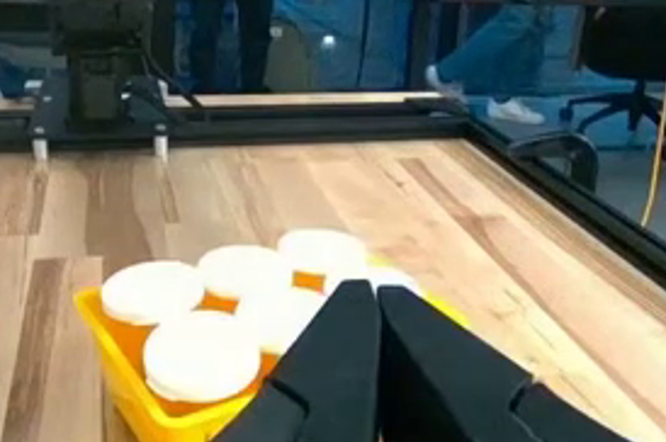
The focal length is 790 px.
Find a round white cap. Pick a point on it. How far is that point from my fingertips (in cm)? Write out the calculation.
Where the fingertips would meet: at (387, 312), depth ~ 10.9 cm
Round white cap: at (244, 270), depth ~ 36.9 cm
Forward = object depth - fingertip depth = 36.9 - 10.9 = 26.0 cm
Right of the fingertips ~ -4.2 cm
Down from the fingertips ~ 2.5 cm
Total distance = sqrt(forward**2 + right**2 + down**2) = sqrt(26.0**2 + (-4.2)**2 + 2.5**2) = 26.5 cm
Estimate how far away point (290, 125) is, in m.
0.790
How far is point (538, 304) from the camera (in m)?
0.497
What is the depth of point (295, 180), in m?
0.683
